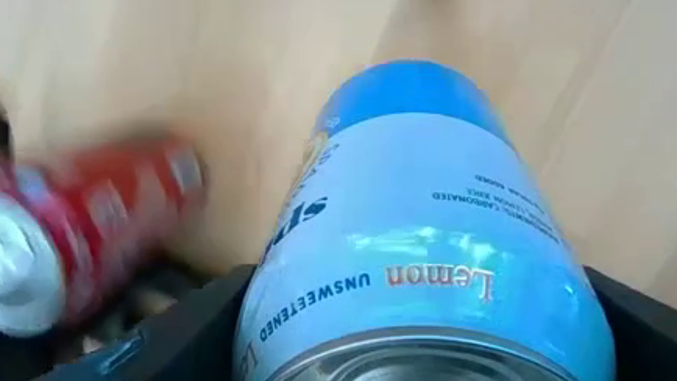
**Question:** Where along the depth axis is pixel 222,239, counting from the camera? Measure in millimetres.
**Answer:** 308 mm.

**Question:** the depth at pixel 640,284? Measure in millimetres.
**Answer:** 279 mm.

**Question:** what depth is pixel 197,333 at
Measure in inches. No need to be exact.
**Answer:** 3 in.

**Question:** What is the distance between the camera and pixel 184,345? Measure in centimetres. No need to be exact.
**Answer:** 7 cm.

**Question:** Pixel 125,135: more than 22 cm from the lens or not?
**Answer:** Yes.

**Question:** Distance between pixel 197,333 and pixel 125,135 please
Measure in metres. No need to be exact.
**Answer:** 0.25 m.

